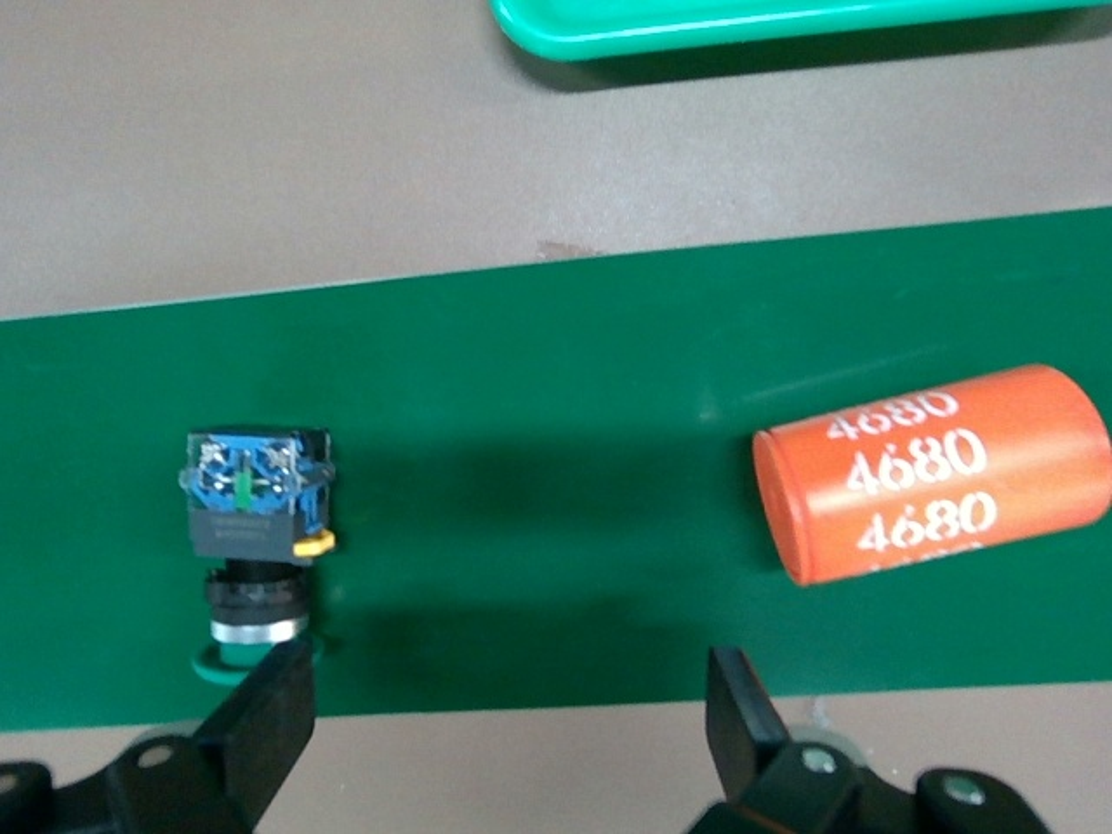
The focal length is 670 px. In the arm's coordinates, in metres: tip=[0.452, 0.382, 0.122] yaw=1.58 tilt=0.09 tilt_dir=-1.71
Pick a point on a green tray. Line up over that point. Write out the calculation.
Green tray: at (562, 30)
Where the gripper would land: (541, 583)
Error right in the image ≈ 0.006 m
Error up in the image ≈ 0.193 m
Image right, in the arm's axes = (cos(yaw), sin(yaw)) = (cos(1.58), sin(1.58)) = (-0.009, 1.000)
Image up, in the arm's axes = (-sin(yaw), cos(yaw)) = (-1.000, -0.009)
Move = error right × image right + error up × image up = 0.006 × (-0.009, 1.000) + 0.193 × (-1.000, -0.009) = (-0.193, 0.004) m
Target = tip + move = (0.452, 0.382) + (-0.193, 0.004) = (0.259, 0.386) m
Length of the move = √((-0.193)² + 0.004²) = 0.193 m
Lined up to begin with (within 0.02 m)? 0.193 ≥ 0.02, so no
